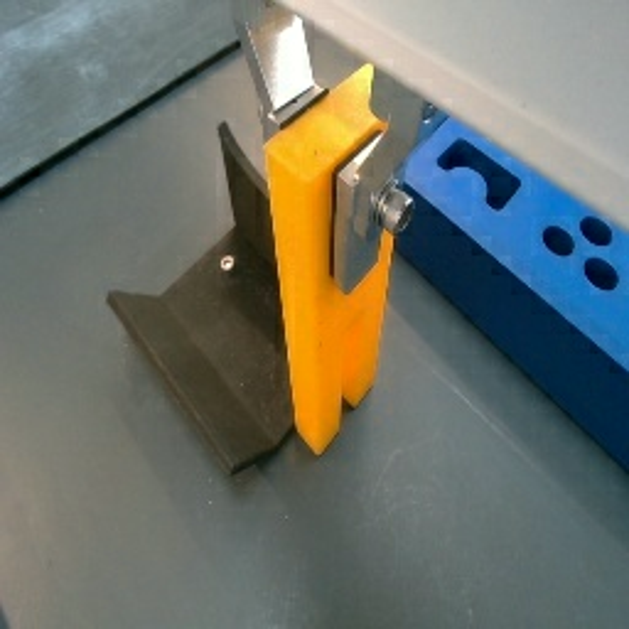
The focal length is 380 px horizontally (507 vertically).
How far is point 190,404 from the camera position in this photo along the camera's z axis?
0.668 feet

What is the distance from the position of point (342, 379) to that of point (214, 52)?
12.64 inches

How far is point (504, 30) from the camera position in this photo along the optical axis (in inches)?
2.42

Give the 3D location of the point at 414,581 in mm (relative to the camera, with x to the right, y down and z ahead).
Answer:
(56, 105, 200)

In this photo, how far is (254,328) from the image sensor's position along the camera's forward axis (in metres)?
0.259

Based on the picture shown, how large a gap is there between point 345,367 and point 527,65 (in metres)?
0.160

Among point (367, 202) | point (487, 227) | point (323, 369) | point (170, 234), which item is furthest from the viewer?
point (170, 234)

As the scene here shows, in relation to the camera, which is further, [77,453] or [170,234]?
[170,234]

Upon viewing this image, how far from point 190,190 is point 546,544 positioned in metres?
0.311

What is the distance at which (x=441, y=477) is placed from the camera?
22.2 cm

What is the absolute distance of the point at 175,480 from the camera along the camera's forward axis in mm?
223

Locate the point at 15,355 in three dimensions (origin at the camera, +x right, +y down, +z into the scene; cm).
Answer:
(-19.9, 2.1, 26.0)

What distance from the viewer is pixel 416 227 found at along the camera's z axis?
26.7 cm

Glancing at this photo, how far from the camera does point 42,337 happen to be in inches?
10.44

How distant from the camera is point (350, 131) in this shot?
12.5 centimetres

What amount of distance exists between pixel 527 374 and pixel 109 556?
10.39 inches

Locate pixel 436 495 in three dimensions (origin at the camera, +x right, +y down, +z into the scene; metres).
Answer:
(0.074, 0.078, 0.218)

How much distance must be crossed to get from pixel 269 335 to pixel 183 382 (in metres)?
0.063

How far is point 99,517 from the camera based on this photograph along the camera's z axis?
215mm

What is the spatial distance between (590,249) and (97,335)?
1.056 feet

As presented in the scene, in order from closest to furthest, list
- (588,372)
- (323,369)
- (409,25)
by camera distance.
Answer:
(409,25)
(323,369)
(588,372)

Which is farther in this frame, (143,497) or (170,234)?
(170,234)
